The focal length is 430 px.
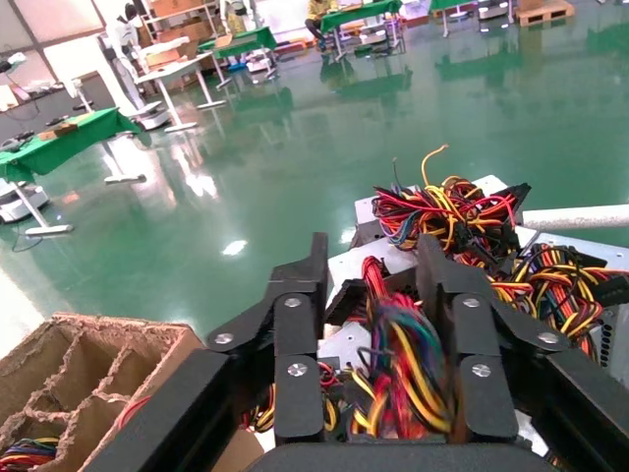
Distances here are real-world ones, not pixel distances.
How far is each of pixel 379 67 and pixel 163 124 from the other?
3.26m

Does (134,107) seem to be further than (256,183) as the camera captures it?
Yes

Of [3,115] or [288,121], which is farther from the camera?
[3,115]

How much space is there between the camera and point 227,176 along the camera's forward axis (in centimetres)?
397.5

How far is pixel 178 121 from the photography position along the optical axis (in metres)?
6.05

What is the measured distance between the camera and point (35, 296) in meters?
3.01

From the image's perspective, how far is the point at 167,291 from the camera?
263.2cm

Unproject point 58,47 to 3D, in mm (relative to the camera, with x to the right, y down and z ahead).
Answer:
(-4503, -3325, 7896)

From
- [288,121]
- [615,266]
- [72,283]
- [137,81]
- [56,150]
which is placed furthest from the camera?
[137,81]

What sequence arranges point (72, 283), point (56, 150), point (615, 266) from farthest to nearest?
point (56, 150) > point (72, 283) > point (615, 266)

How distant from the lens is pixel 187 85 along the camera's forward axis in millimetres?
8348

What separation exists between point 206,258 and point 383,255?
8.274 feet

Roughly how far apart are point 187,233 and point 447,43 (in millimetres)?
4941

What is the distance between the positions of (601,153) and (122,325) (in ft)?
10.16

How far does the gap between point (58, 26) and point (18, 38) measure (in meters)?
0.76

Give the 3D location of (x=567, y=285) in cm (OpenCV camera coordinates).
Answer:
(15.8, 3.1, 25.4)

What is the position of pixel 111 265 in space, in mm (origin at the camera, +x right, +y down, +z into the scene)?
(-1409, 210, 3089)

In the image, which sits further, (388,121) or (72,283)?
(388,121)

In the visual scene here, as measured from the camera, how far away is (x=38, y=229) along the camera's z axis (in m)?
3.94

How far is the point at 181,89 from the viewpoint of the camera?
8151mm

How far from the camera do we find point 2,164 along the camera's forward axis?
11.082ft

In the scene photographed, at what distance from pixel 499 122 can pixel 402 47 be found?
370.6cm

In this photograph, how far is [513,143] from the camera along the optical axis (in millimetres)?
3140
